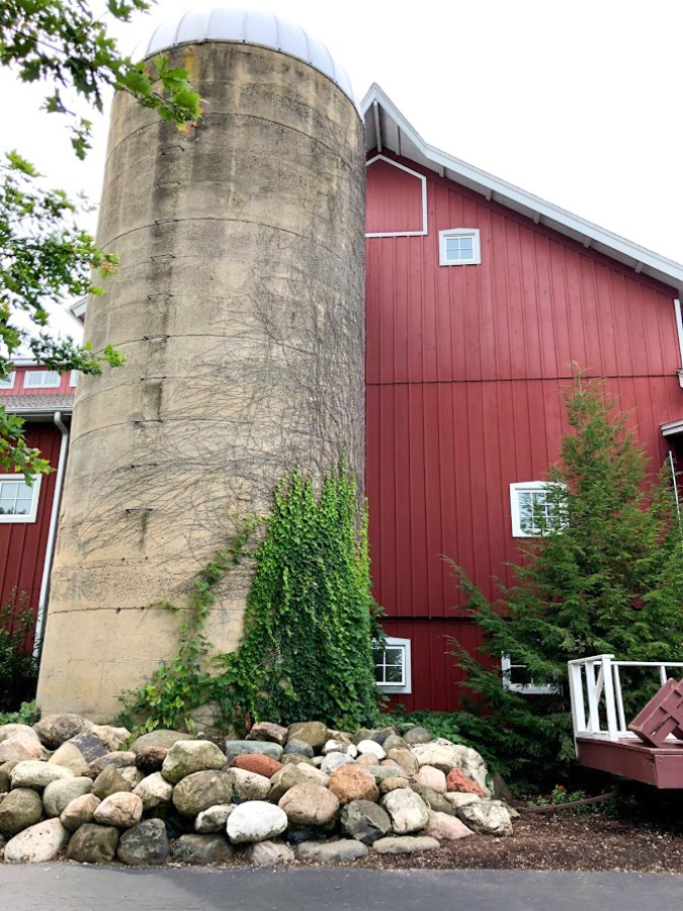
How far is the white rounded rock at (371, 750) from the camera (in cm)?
742.6
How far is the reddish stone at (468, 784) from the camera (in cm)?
727.7
